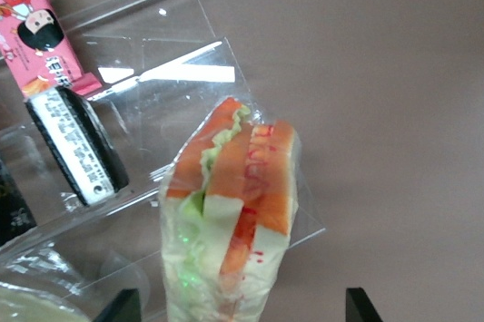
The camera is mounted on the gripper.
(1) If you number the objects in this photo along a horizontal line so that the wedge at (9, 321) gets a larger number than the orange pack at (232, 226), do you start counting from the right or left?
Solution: right
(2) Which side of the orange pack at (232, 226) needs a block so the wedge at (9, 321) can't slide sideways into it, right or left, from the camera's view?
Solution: left
